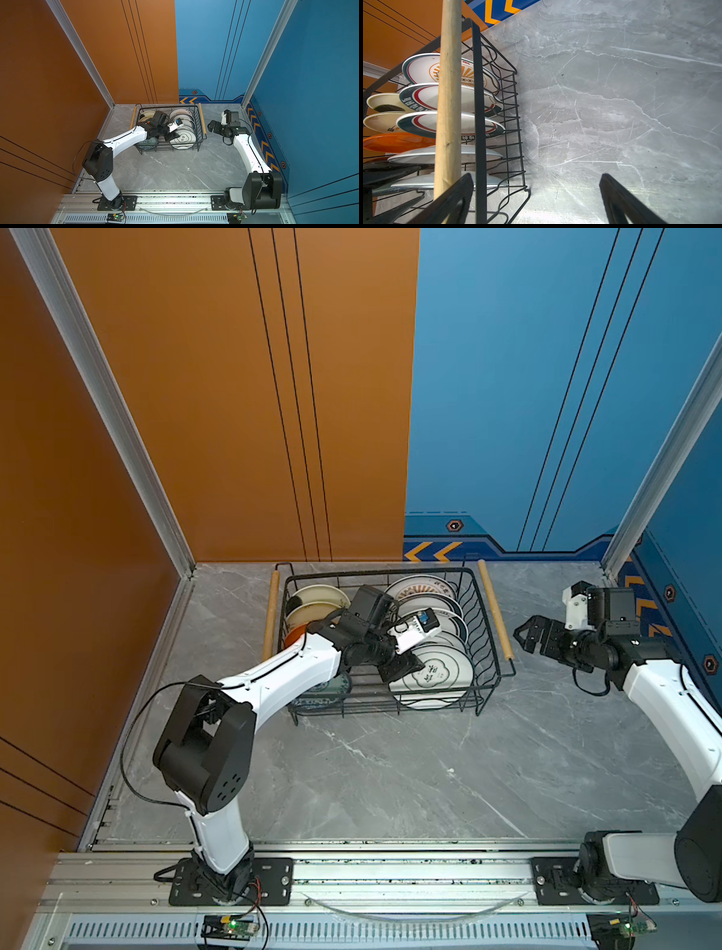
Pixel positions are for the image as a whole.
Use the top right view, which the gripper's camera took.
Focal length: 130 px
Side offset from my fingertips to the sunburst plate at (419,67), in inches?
8.7 in left.
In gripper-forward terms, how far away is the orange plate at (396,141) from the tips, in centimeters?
Roughly 19.6 cm.
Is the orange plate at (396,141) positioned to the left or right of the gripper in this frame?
Left.
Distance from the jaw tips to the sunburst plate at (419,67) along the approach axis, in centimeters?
Roughly 18.3 cm.
